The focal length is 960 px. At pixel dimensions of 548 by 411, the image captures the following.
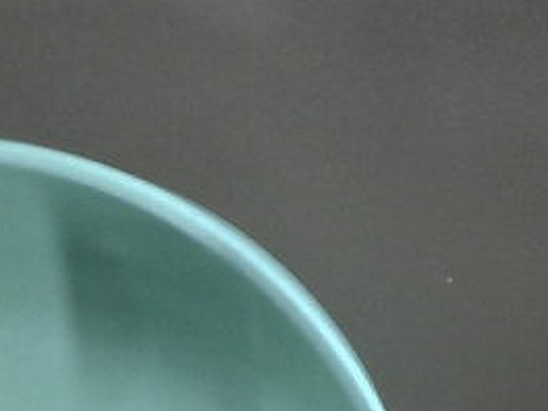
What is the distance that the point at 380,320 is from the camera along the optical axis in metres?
0.185

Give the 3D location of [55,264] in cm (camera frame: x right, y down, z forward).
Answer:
(-3.8, 1.0, 18.2)

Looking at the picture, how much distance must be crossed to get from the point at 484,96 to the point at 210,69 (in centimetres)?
5.2

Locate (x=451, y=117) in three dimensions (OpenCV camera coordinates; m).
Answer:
(0.033, -0.016, 0.178)

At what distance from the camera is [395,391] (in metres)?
0.186

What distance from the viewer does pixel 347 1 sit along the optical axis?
0.587 feet

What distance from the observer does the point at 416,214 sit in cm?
18.1

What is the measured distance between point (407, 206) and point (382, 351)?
0.028 m

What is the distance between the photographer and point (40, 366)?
0.191 meters

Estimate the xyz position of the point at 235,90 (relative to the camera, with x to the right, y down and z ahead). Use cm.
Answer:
(-0.7, -2.2, 18.5)

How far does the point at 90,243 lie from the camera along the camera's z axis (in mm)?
177

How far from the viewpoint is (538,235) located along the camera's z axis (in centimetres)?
17.7

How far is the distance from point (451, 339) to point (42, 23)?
0.324 ft

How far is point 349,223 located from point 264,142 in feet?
0.073

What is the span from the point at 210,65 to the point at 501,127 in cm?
5.7

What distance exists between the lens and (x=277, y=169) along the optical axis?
185 millimetres

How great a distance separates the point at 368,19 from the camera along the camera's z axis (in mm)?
179
